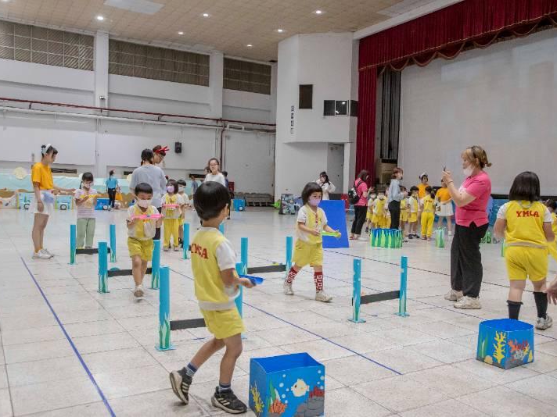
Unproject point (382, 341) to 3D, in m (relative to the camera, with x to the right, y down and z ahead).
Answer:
(0.89, 1.15, 4.33)

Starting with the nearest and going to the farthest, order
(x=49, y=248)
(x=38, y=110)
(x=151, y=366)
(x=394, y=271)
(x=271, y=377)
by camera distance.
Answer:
(x=271, y=377) < (x=151, y=366) < (x=394, y=271) < (x=49, y=248) < (x=38, y=110)

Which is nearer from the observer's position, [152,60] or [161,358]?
[161,358]

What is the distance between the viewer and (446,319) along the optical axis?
511 cm

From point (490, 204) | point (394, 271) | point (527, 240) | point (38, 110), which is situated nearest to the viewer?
point (527, 240)

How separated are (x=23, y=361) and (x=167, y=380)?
1.14 m

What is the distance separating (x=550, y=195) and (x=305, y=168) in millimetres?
10391

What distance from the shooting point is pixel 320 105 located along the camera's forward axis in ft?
69.3

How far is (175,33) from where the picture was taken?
22.2 meters

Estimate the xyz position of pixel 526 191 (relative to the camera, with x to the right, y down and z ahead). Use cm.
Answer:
(220, -15, 445)

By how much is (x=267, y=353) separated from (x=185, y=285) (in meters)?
2.78

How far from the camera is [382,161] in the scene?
20.6 m

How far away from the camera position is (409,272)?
785cm

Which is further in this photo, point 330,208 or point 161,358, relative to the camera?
point 330,208

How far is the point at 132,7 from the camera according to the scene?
1909 centimetres

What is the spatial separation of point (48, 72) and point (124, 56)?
135 inches

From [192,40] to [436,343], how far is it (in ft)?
71.0

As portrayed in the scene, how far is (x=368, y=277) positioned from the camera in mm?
7372

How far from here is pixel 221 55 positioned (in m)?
25.5

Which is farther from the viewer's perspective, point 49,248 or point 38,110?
point 38,110

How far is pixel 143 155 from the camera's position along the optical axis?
7.36 metres

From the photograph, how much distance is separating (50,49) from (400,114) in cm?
1519

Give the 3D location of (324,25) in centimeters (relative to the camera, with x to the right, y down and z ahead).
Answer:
(182, -728, 2009)
